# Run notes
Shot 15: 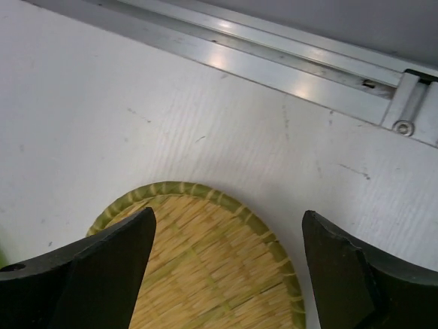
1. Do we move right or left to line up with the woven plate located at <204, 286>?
I'd say left.
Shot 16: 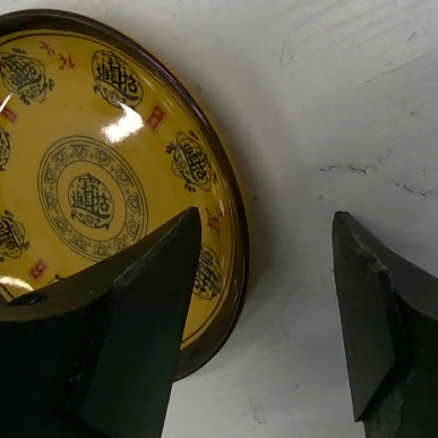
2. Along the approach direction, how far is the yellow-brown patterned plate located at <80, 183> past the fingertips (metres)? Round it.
About 0.03 metres, forward only.
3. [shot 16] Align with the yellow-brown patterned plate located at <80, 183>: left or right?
Easy: left.
